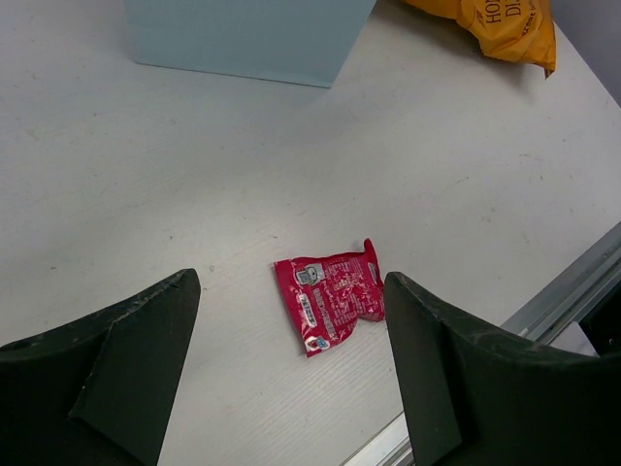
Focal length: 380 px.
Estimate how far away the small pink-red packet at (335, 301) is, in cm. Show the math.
Physical size ≈ 7.6 cm
Opposite edges: (324, 257), (344, 338)
Size in pixels = sqrt((344 - 324)^2 + (338 - 257)^2) = 83 px
Distance = focal length * physical size / size in pixels = 380 * 7.6 / 83 = 34.8 cm
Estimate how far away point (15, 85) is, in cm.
33.8
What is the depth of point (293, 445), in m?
0.317
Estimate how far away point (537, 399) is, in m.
0.051
